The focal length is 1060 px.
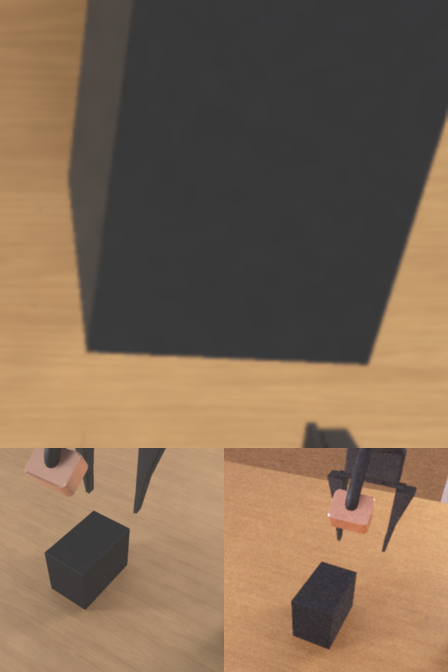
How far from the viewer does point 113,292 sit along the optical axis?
27.9 centimetres

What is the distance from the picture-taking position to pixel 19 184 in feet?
1.210

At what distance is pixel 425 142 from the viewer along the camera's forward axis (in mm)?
271

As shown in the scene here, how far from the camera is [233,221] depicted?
0.274m
